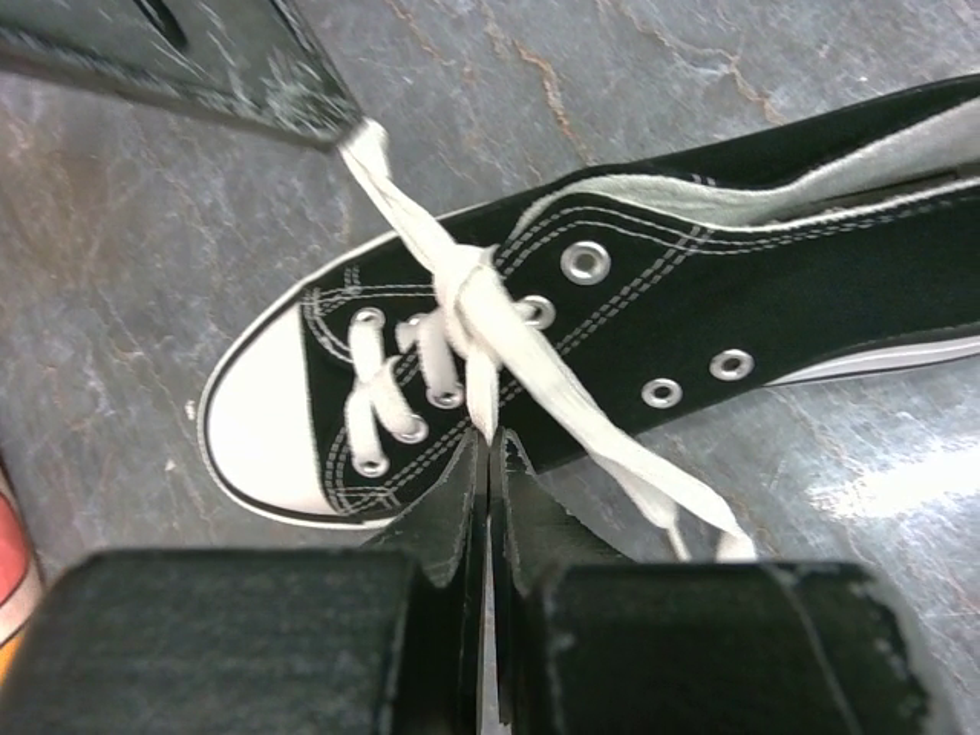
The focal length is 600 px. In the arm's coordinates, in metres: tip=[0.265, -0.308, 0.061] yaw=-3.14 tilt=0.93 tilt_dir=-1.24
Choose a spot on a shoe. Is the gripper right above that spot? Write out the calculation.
Shoe: pixel (807, 251)
Where the gripper would land: (555, 424)
Offset right in the picture ≈ 0.070 m
Offset up in the picture ≈ 0.044 m
Picture right, in the arm's axes = (cos(yaw), sin(yaw)) = (cos(-3.14), sin(-3.14)) = (-1.000, -0.002)
Picture up, in the arm's axes = (-sin(yaw), cos(yaw)) = (0.002, -1.000)
Move = offset right × picture right + offset up × picture up = 0.070 × (-1.000, -0.002) + 0.044 × (0.002, -1.000) = (-0.070, -0.044) m
Target = tip + move = (0.265, -0.308) + (-0.070, -0.044) = (0.195, -0.352) m
Length of the move = √((-0.070)² + (-0.044)²) = 0.083 m
Lined up (within 0.02 m)? 0.083 ≥ 0.02, so no
